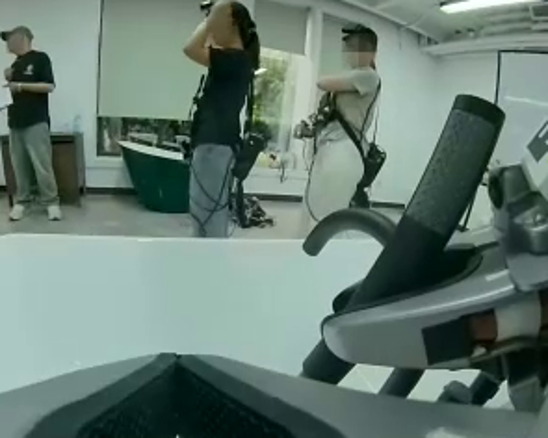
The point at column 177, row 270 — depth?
Estimated at 0.741 m.

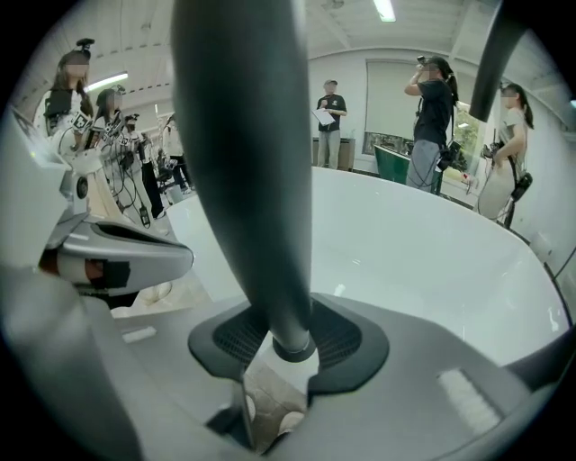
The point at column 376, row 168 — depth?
Estimated at 2.389 m.

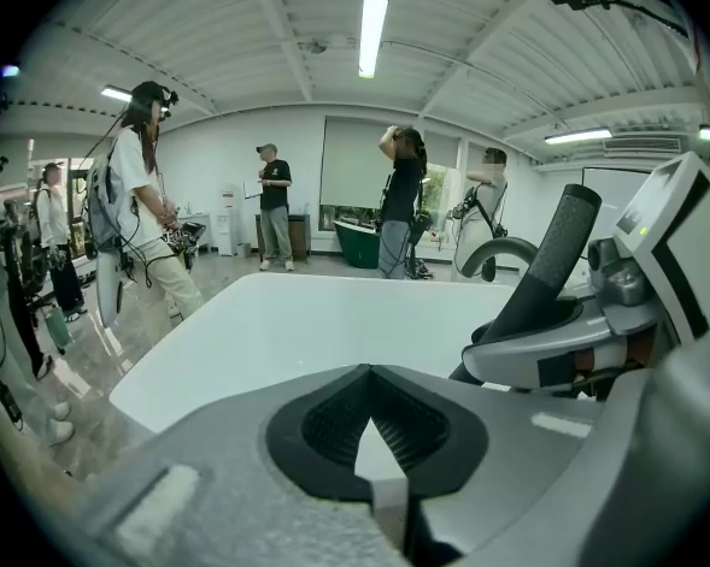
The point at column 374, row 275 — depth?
Estimated at 2.499 m.

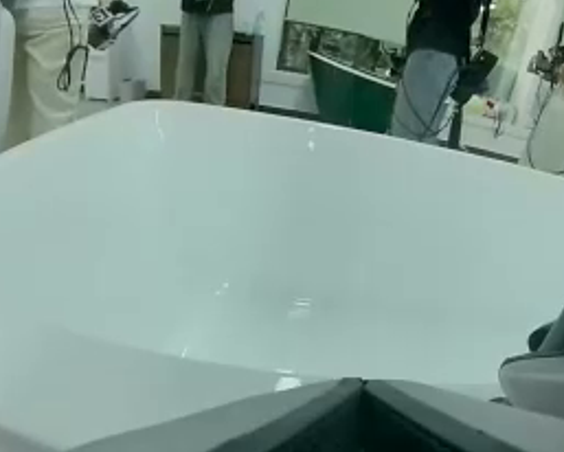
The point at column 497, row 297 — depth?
Estimated at 0.692 m.

